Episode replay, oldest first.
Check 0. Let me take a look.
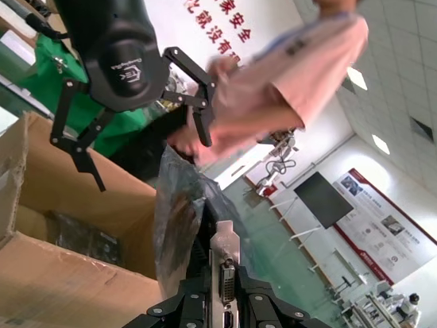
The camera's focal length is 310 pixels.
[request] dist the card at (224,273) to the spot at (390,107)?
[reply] Roughly 6.3 m
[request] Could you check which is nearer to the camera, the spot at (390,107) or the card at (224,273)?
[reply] The card at (224,273)
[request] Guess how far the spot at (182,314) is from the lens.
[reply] Roughly 0.1 m
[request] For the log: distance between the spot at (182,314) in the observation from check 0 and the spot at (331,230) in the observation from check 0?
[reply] Roughly 7.4 m
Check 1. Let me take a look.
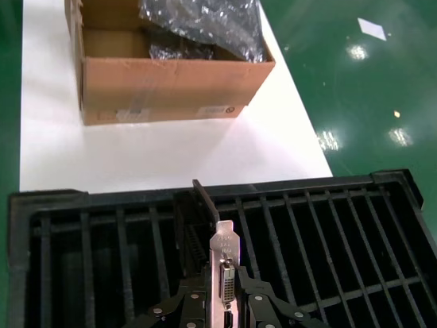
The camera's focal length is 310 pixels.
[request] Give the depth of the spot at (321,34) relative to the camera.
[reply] Roughly 2.3 m
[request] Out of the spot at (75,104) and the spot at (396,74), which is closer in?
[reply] The spot at (75,104)
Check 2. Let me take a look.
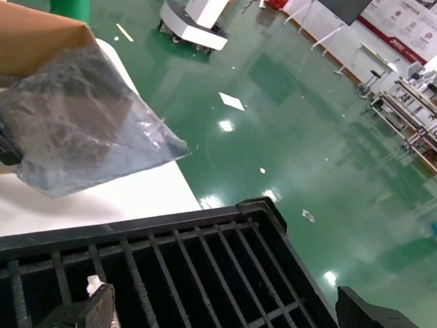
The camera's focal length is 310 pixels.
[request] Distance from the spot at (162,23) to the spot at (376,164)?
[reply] Roughly 3.2 m
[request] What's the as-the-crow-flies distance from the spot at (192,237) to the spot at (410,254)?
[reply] Roughly 3.1 m
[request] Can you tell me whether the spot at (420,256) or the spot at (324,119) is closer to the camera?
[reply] The spot at (420,256)
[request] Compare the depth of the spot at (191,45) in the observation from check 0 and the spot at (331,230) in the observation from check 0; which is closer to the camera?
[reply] The spot at (191,45) in the observation from check 0
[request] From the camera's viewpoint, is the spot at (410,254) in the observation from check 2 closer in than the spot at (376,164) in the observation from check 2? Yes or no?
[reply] Yes
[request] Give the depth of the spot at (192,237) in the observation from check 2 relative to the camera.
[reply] Roughly 0.4 m
